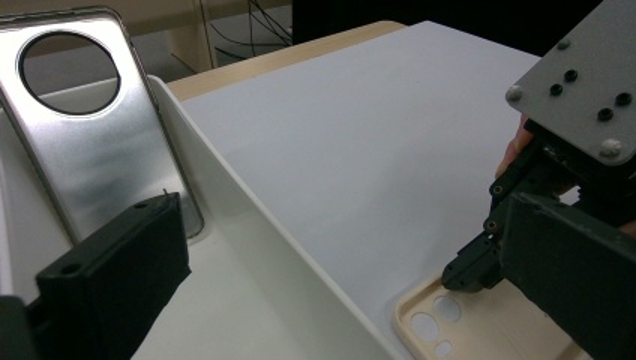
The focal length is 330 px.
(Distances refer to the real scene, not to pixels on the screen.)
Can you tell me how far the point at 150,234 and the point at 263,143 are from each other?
0.27 m

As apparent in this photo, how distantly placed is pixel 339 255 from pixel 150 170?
0.489 ft

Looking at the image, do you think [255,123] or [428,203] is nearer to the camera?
[428,203]

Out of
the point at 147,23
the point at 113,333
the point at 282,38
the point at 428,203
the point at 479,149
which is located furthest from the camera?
the point at 282,38

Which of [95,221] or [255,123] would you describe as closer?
[95,221]

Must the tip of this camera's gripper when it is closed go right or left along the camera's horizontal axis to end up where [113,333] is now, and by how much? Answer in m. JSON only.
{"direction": "left", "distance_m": 0.048}

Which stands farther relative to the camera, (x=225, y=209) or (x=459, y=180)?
(x=459, y=180)

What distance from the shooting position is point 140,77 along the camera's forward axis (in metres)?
0.22

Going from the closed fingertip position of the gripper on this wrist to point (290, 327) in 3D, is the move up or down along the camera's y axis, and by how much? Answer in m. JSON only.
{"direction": "down", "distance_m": 0.080}

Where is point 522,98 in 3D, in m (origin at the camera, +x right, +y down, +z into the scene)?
(0.093, -0.037, 0.147)

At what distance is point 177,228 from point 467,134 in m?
0.35

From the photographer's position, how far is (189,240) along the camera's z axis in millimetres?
240

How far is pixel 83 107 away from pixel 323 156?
0.650 feet

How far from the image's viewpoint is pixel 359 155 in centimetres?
33.0

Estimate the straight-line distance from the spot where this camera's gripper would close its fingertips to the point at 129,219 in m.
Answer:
0.07

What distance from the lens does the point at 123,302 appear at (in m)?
0.06

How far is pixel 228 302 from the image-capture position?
210mm

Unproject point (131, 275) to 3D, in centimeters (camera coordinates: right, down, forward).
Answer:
(-3.8, 1.9, 6.6)

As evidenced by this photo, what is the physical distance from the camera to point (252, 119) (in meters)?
0.37

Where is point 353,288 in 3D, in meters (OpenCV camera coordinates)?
(0.024, 0.075, 0.224)

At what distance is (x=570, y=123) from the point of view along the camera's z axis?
0.13 metres

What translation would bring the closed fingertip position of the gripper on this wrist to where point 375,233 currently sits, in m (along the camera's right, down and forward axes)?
(0.036, 0.035, 0.146)

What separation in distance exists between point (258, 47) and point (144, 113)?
2009 mm

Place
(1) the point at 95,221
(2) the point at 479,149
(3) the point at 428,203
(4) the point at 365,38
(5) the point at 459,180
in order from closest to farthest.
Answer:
(1) the point at 95,221 → (3) the point at 428,203 → (5) the point at 459,180 → (2) the point at 479,149 → (4) the point at 365,38

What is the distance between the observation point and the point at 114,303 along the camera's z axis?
0.06 m

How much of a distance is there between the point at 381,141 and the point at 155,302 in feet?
0.99

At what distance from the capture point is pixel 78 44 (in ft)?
4.35
